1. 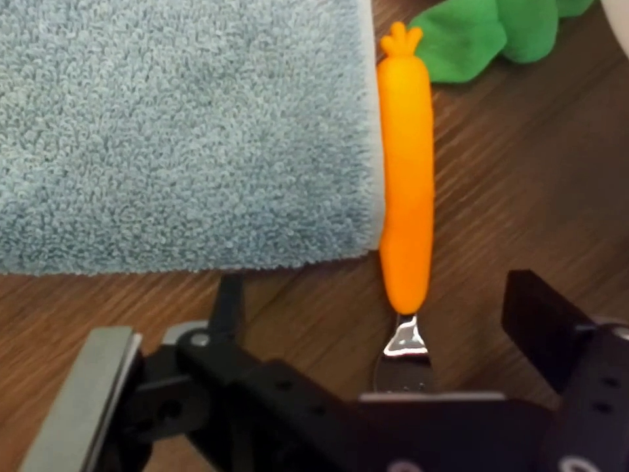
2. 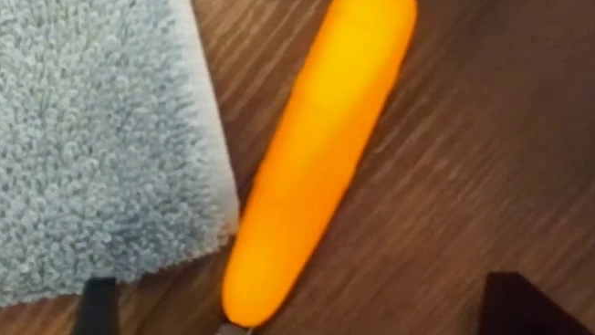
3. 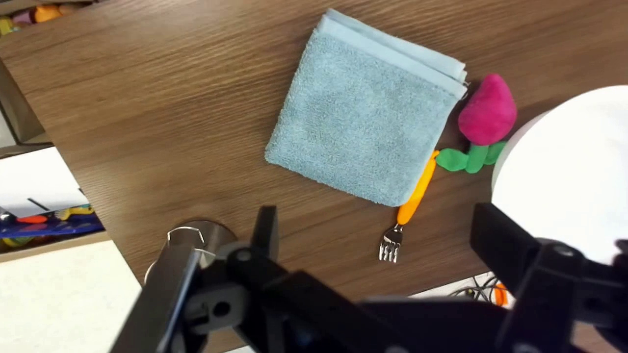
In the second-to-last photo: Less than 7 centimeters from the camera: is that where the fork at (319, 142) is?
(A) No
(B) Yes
(A)
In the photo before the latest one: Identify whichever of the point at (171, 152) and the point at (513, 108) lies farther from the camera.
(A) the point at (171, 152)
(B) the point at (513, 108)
(B)
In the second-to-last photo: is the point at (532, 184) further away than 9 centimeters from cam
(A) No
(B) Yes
(B)
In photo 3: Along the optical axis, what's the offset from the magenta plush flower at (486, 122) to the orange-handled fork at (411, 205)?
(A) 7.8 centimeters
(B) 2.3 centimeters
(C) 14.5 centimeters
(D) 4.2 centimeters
(A)
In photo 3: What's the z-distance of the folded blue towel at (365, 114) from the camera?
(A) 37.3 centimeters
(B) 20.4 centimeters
(A)
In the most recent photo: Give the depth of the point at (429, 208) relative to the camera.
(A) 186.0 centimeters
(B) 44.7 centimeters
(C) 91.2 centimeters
(B)
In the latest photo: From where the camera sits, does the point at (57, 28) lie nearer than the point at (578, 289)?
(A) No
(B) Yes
(A)
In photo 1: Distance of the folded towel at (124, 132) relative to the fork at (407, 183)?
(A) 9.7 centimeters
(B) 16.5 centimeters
(A)
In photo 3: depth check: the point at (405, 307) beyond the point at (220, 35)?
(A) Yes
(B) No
(B)
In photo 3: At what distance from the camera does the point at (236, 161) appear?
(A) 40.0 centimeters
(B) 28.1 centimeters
(A)
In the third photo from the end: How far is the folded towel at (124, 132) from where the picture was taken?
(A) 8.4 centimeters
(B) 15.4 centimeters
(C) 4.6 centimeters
(B)
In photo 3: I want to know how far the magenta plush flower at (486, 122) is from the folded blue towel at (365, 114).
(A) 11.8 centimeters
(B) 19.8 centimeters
(A)
